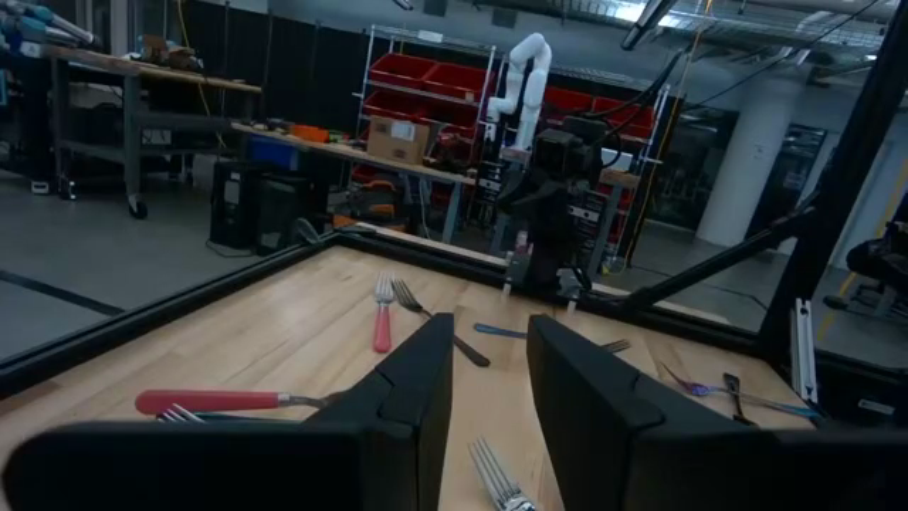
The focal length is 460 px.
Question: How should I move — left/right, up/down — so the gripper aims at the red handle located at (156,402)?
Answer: Approximately 22.8 cm left and 15.4 cm down.

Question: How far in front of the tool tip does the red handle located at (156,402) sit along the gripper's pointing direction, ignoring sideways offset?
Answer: 17.8 cm forward.

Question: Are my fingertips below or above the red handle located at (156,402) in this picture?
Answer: The fingertips appear above the red handle located at (156,402) in the picture.

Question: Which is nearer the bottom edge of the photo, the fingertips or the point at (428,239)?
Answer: The fingertips are nearer the bottom of the photo than the point at (428,239).

